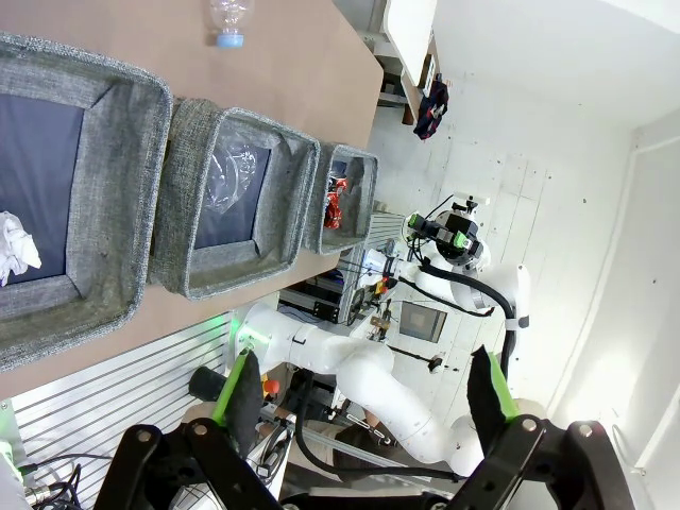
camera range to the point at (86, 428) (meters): 0.52
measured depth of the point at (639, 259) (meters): 2.74
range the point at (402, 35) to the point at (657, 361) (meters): 2.72
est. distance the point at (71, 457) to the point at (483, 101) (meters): 4.32
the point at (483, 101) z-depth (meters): 3.72
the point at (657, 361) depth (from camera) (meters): 2.05
